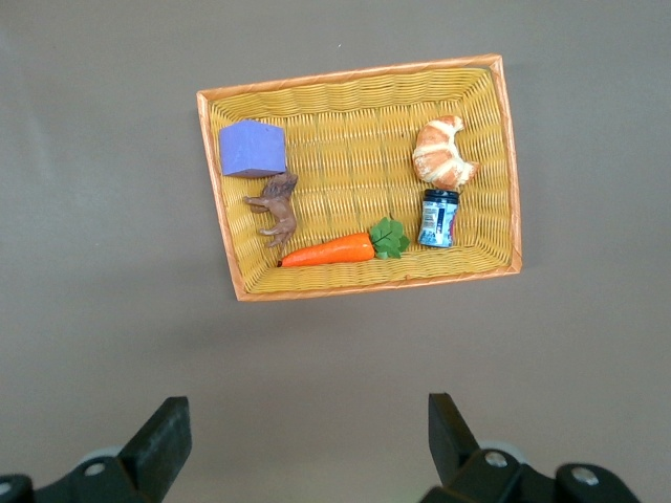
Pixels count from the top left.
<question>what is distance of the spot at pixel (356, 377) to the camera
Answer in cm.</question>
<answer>about 62.2 centimeters</answer>
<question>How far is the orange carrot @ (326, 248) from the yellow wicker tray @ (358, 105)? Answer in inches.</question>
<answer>about 8.1 inches</answer>
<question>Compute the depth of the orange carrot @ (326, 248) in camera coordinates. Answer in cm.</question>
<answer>about 58.4 centimeters</answer>
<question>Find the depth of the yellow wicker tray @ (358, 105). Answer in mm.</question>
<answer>about 566 millimeters</answer>
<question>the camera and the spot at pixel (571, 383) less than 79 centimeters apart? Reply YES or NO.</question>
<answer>YES</answer>
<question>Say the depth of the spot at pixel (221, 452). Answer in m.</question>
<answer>about 0.641 meters</answer>
